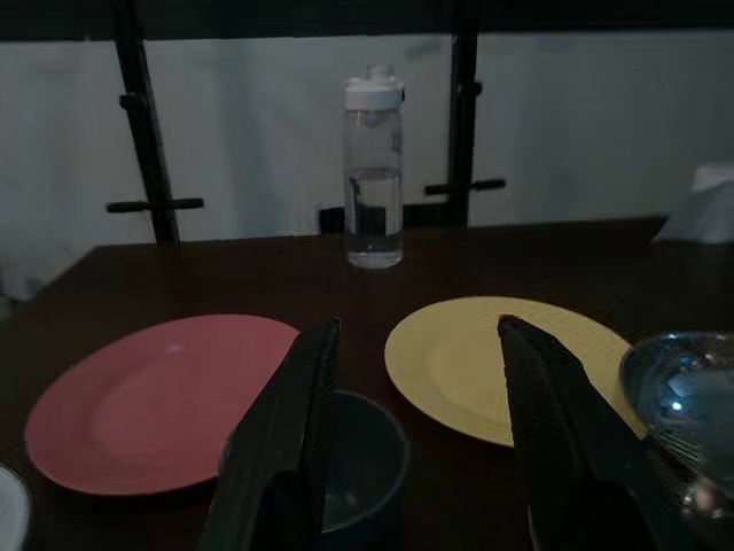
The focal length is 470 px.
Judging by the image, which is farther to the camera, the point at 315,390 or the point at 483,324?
the point at 483,324

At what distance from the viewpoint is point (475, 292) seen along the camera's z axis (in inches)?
21.25

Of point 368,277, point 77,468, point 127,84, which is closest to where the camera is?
point 77,468

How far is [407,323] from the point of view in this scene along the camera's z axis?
1.482ft

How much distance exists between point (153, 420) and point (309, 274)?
278 mm

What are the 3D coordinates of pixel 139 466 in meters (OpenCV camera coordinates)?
(-0.149, 0.128, 0.303)

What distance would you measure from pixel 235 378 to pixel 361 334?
0.13 metres

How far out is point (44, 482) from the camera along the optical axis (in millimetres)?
297

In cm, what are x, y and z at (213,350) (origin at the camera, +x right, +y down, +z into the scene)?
(-14.1, 7.4, 42.9)

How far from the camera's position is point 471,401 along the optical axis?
0.36 meters

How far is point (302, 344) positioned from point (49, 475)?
0.926 ft

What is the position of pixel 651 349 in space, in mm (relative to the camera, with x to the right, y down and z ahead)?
(183, 52, 301)

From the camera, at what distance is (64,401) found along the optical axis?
352mm

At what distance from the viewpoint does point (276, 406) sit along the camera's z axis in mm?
72

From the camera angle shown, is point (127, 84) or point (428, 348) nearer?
point (428, 348)

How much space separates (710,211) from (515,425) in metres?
0.71

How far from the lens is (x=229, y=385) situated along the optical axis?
385 mm

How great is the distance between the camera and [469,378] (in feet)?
1.27

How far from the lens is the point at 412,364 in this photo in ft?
1.30

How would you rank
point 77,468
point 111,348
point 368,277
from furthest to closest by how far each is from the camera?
1. point 368,277
2. point 111,348
3. point 77,468

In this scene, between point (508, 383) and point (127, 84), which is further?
point (127, 84)

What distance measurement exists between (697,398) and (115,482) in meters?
0.36

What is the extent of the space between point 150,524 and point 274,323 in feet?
0.68
